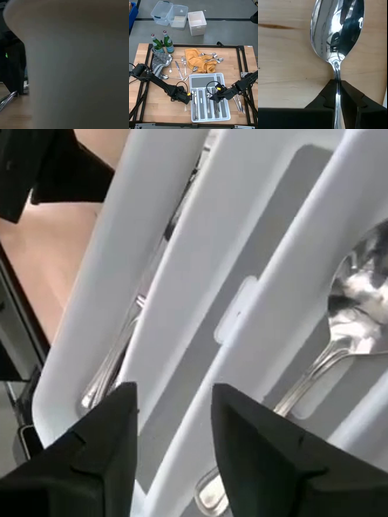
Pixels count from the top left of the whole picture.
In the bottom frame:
end effector to the spoon at pixel (373, 287) axial (cm) ... 4.3
the spoon at pixel (373, 287) left or right of hand ... right
Aim at the spoon at pixel (373, 287) image vertical direction ... up
